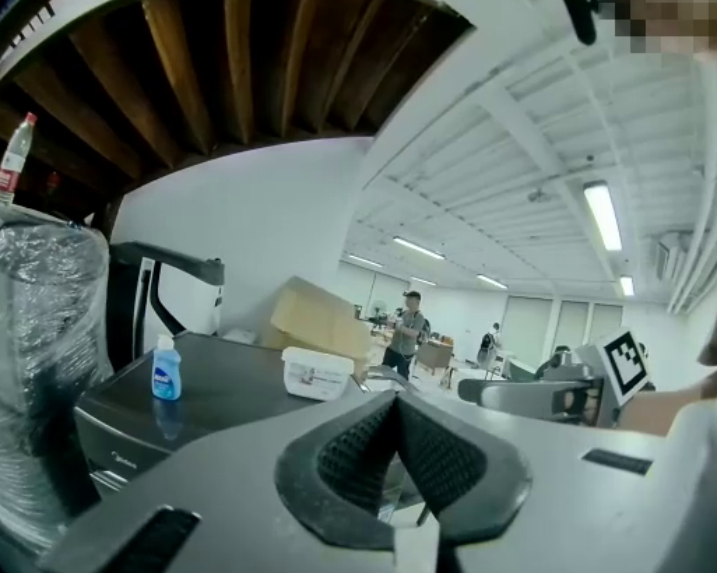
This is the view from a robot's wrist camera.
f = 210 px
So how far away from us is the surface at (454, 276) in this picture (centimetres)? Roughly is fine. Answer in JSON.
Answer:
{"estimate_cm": 483}
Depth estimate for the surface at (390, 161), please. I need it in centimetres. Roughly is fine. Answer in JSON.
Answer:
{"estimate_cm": 172}
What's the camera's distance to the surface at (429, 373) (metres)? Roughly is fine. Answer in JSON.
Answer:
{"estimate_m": 4.25}
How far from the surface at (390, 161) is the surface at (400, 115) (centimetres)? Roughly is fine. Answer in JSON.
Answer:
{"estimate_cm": 54}
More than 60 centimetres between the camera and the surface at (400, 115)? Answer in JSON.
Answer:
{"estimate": true}
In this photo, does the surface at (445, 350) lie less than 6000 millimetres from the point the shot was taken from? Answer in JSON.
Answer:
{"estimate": true}
